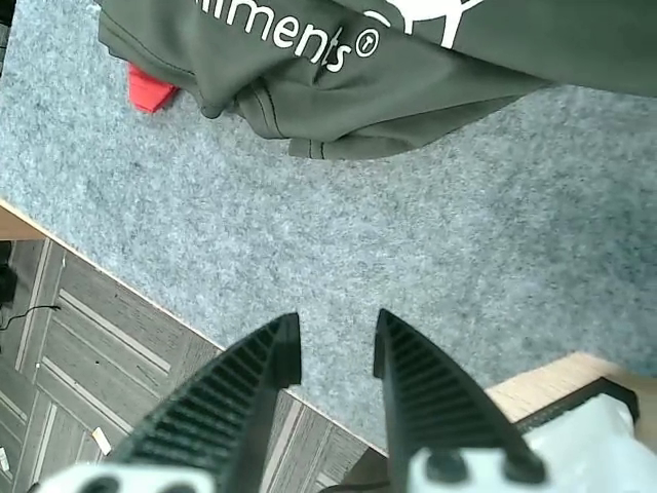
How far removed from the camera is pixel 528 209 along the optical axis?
0.20 meters

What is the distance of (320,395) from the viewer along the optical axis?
24.6 cm

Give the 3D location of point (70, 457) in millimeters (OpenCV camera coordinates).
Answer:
(-708, 580, 1284)

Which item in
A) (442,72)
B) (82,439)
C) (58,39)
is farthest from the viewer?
(82,439)

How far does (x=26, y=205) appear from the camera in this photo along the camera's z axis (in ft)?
1.12

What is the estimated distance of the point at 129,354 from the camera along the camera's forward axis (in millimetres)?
1159

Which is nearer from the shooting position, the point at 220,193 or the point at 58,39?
the point at 220,193

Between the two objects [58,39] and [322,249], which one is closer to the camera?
[322,249]

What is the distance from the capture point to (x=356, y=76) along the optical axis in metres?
0.21

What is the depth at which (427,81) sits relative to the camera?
0.19 meters

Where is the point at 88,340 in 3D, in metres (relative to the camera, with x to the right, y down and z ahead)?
(-0.620, 0.242, 1.217)

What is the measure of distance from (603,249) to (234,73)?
0.18 m

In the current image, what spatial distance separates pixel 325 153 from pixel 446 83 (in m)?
0.07

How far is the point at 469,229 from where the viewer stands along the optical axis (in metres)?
0.21

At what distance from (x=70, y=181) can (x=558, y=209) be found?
0.994 feet

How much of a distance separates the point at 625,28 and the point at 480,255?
9.9cm

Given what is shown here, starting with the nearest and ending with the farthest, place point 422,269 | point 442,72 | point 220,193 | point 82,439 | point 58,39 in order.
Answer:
1. point 442,72
2. point 422,269
3. point 220,193
4. point 58,39
5. point 82,439

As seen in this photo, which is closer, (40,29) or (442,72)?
(442,72)

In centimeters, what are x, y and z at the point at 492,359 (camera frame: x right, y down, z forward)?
(7.4, 5.0, 20.8)

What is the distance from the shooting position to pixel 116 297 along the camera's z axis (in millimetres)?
1164

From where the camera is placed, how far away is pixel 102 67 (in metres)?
0.30

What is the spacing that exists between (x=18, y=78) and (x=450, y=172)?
321 millimetres
